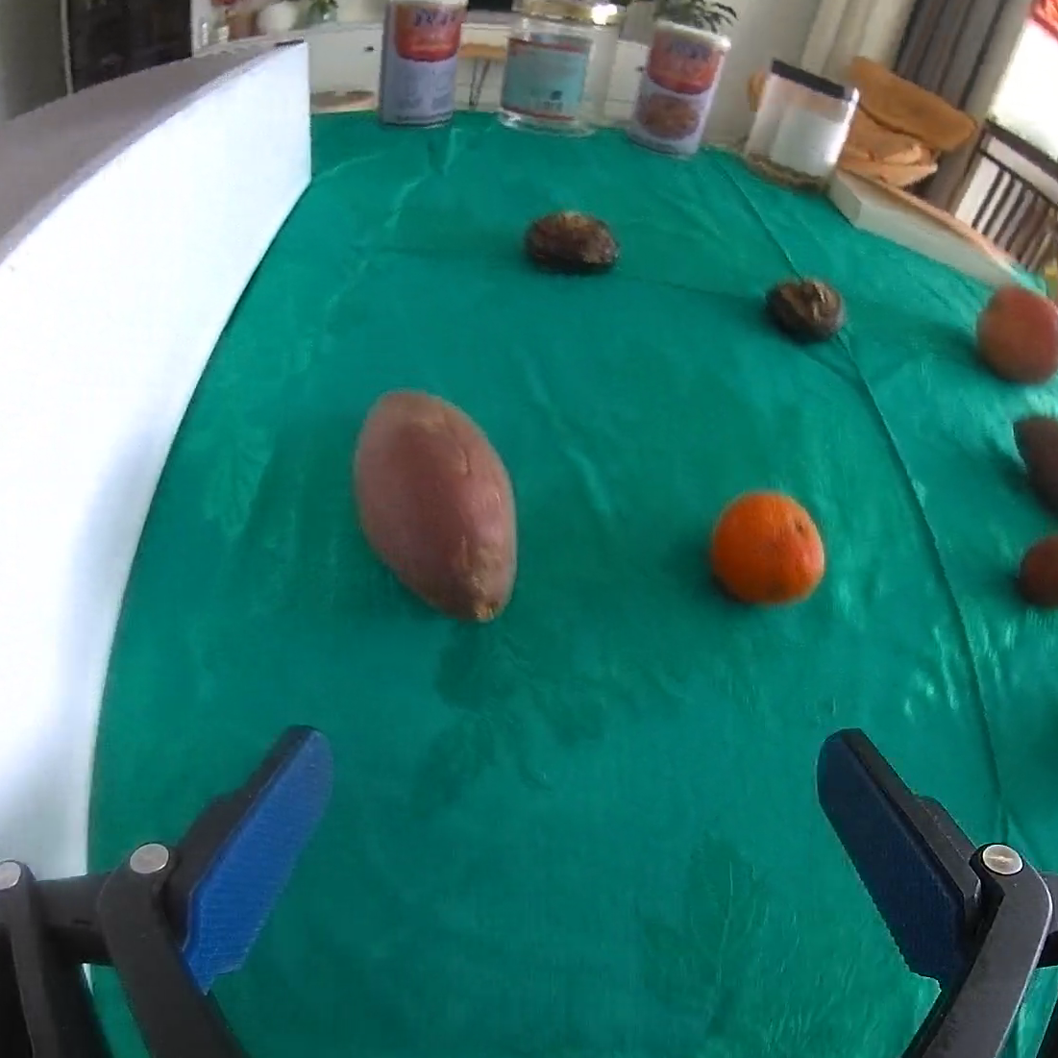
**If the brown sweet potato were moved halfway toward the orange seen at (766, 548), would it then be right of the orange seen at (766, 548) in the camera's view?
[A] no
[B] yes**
A

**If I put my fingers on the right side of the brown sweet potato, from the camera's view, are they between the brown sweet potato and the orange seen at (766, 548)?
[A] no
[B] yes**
B

